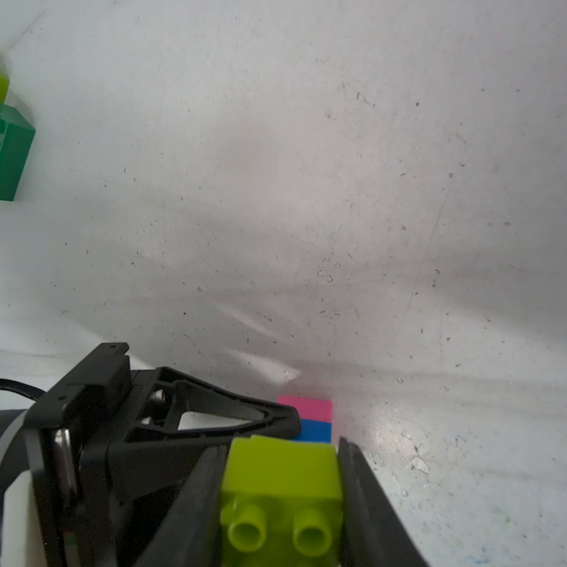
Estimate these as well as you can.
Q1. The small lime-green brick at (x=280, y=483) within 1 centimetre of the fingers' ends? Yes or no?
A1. No

